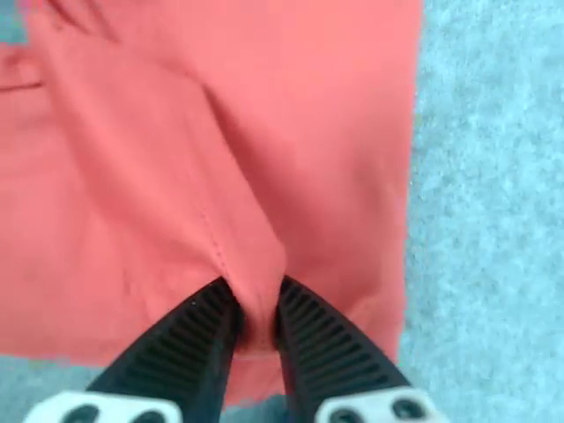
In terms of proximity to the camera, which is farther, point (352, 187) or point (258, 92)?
point (352, 187)

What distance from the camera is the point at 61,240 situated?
14.6 cm

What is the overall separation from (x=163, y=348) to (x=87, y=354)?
8.6 centimetres

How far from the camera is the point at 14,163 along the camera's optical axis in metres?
0.137

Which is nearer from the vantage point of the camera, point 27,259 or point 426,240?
point 27,259

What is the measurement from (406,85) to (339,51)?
0.114 ft

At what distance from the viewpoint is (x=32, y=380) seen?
15.9cm

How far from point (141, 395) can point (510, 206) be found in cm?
21.8

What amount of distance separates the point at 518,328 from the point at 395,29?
212 millimetres

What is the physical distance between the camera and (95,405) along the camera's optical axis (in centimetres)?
7.0

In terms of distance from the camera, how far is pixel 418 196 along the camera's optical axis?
202mm

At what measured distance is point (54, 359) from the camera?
0.154 m

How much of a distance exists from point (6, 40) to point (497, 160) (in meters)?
0.222

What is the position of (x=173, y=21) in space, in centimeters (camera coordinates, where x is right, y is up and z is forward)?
(-4.0, 6.5, 13.7)

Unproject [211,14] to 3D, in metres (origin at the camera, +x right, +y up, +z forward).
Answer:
(-0.027, 0.069, 0.139)

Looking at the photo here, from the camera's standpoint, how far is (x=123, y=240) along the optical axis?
0.502 ft

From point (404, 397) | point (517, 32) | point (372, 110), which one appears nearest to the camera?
point (404, 397)

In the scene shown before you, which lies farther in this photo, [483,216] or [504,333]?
[504,333]

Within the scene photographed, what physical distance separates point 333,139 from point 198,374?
109 millimetres

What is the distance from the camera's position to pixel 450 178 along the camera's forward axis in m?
0.205

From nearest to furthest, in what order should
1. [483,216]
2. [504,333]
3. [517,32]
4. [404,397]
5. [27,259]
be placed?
[404,397] < [27,259] < [517,32] < [483,216] < [504,333]

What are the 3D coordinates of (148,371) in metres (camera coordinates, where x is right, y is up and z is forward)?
(-0.030, -0.033, 0.083)

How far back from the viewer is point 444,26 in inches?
7.01
